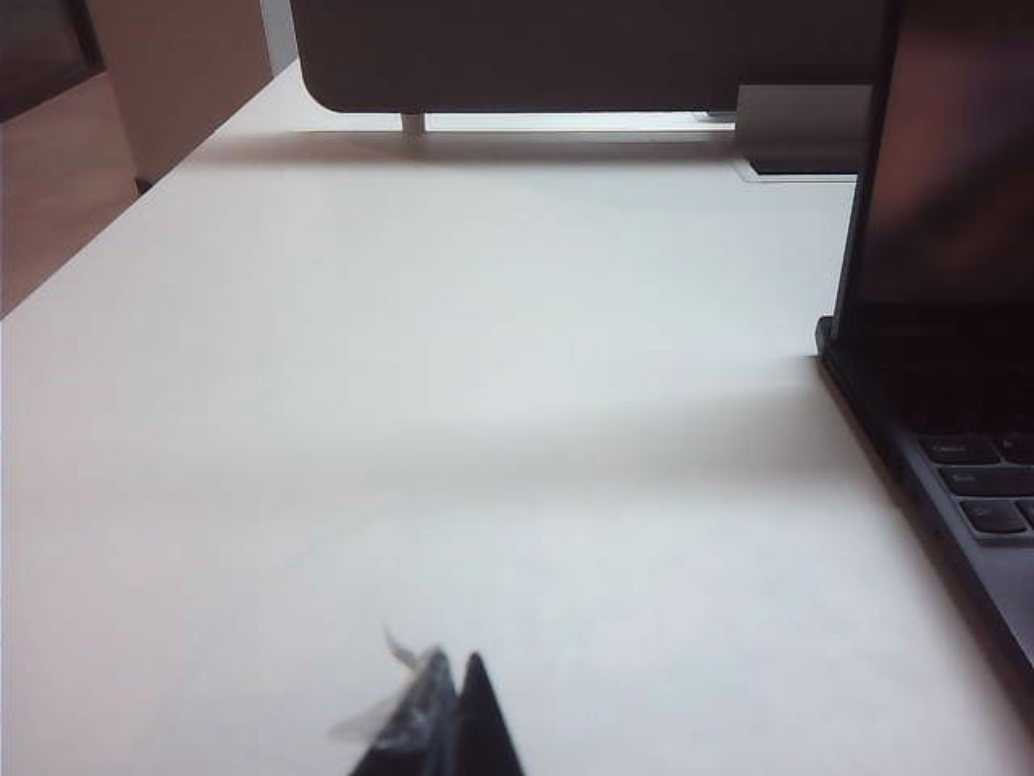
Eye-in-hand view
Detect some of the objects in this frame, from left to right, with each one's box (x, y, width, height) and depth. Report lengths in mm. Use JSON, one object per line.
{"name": "black monitor", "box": [292, 0, 592, 113], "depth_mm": 689}
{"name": "black laptop", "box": [818, 0, 216, 687], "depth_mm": 366}
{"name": "black monitor", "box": [839, 0, 195, 336], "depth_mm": 348}

